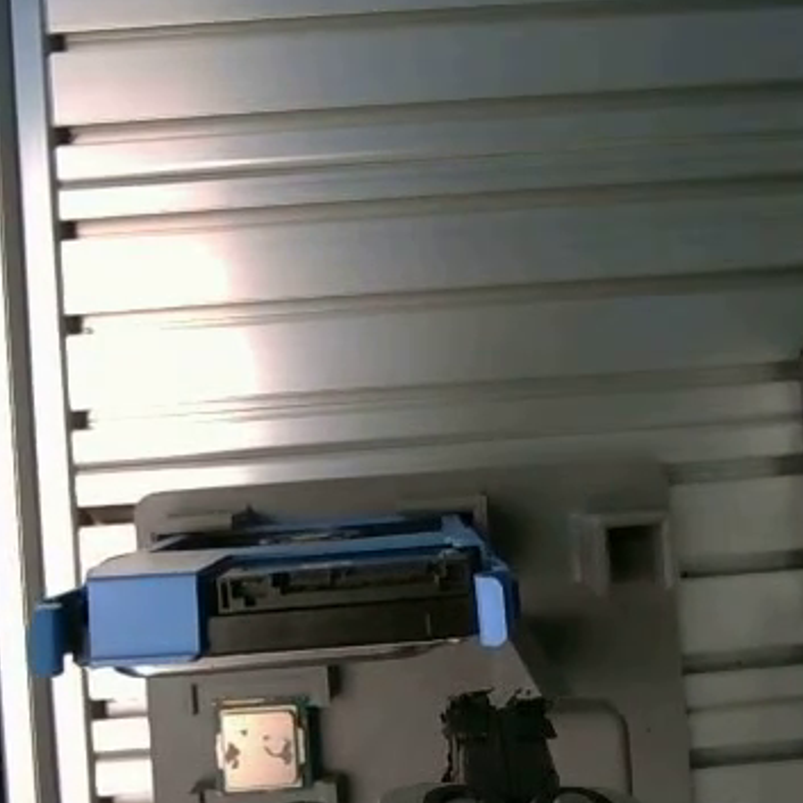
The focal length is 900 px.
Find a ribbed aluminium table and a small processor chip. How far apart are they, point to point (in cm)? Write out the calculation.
Ribbed aluminium table: pixel (499, 201), depth ≈ 37.4 cm
Small processor chip: pixel (258, 749), depth ≈ 34.8 cm
Gap across the image ≈ 23.9 cm
Depth gap = 37.4 - 34.8 = 2.6 cm
Distance = √(gap across the image² + depth gap²) = √(23.9² + 2.6²) = 24.0 cm
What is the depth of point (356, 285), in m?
0.372
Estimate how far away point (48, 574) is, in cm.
36.6
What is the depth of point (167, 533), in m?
0.349
